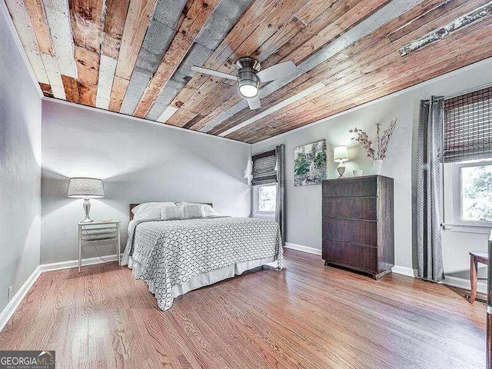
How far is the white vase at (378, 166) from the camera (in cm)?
318.0
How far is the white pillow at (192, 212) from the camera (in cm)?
385.0
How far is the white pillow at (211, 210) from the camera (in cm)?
412.9
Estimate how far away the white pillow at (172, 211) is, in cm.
364.6
